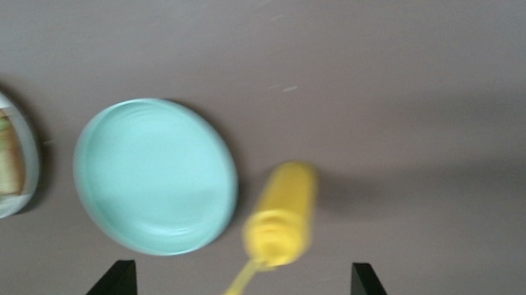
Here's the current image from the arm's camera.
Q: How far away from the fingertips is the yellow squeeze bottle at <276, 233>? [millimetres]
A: 122 mm in a straight line.
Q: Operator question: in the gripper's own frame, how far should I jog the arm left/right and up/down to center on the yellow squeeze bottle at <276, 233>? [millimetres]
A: It's 15 mm right and 28 mm down in the gripper's frame.
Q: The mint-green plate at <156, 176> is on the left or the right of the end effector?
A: The answer is left.
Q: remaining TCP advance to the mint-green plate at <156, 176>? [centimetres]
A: About 29.3 cm, forward only.
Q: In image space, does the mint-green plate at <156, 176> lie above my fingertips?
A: Yes.
